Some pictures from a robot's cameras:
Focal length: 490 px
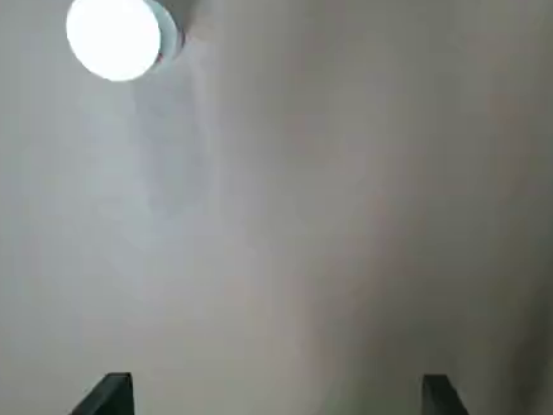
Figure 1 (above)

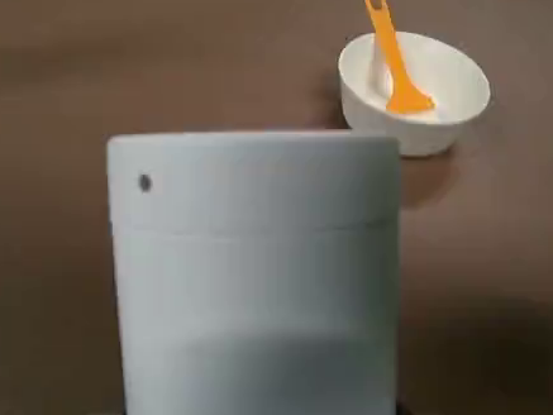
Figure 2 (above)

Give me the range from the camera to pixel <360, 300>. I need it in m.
0.088
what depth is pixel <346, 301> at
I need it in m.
0.086
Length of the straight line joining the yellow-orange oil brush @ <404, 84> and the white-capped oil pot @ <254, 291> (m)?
0.350
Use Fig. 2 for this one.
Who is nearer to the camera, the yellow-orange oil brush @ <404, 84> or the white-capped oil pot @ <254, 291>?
white-capped oil pot
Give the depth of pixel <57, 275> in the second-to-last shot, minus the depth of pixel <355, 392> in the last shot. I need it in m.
0.480
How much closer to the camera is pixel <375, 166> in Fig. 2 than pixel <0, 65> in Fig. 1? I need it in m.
0.410
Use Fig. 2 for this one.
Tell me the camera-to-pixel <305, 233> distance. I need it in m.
0.080
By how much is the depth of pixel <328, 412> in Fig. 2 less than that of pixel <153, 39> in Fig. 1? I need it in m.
0.246
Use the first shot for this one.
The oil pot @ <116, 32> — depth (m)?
0.332
